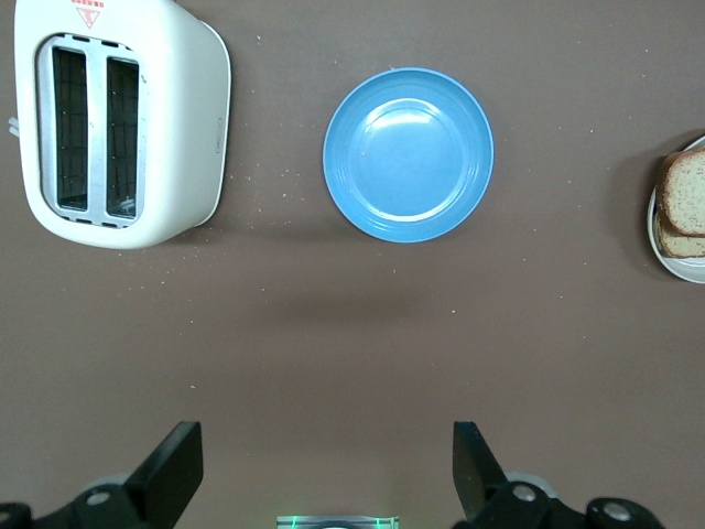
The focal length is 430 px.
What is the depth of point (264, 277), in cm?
55.9
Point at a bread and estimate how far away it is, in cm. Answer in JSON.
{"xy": [685, 198], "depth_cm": 49.2}
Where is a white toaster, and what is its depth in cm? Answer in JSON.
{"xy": [121, 121], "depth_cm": 37.3}
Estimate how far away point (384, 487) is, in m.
0.661
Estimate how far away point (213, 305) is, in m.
0.569
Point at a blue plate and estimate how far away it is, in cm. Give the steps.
Position in the image: (408, 154)
Edge pixels: (408, 67), (408, 243)
Size in the image = 243 - 67 = 176 px
Actual size: about 19.8 cm
Depth = focal length * actual size / size in the image = 430 * 19.8 / 176 = 48.4 cm
